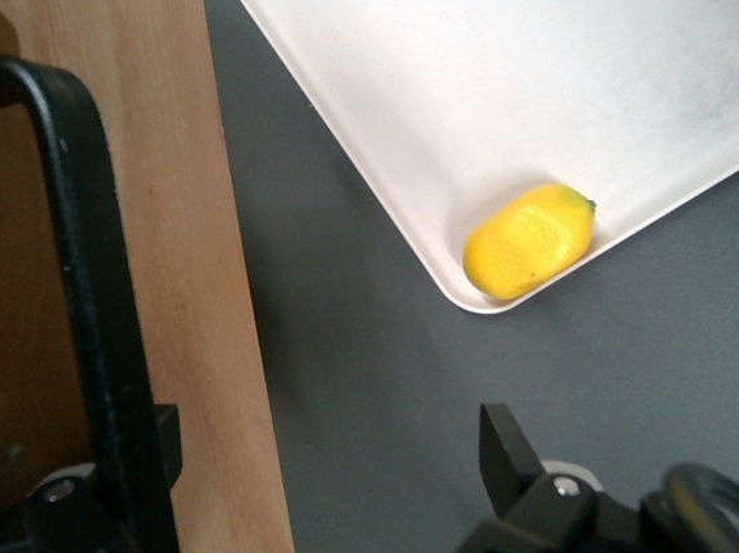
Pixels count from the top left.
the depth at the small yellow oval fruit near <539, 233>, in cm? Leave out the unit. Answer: 28.0
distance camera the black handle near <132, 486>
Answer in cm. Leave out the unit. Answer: 10.9
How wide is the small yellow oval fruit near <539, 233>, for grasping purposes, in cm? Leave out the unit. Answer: 4.8
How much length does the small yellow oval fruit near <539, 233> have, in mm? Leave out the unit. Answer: 80
